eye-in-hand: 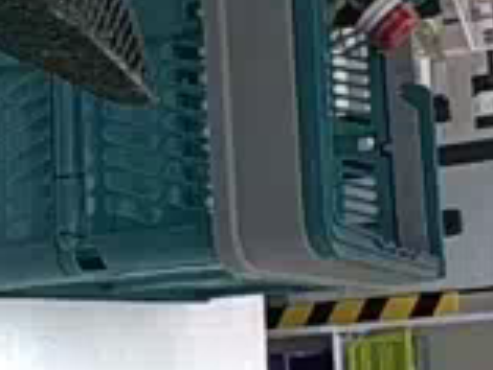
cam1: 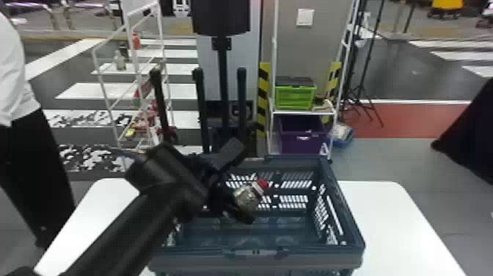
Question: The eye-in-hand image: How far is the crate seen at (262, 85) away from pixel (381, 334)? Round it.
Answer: approximately 180 cm

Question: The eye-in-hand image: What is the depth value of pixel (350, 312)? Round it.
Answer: approximately 237 cm

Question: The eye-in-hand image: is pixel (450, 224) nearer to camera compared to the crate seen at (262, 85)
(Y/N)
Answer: N

